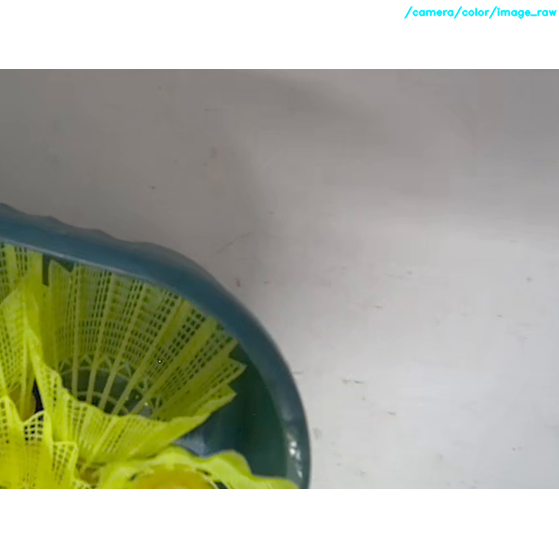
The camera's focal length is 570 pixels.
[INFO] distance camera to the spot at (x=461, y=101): 18.5 cm
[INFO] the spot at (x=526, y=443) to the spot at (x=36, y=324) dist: 16.6 cm
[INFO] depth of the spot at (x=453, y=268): 19.7 cm
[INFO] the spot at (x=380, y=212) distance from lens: 18.9 cm
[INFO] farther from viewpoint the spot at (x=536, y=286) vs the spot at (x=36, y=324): the spot at (x=536, y=286)
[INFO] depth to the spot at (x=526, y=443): 21.5 cm
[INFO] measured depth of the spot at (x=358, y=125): 18.2 cm
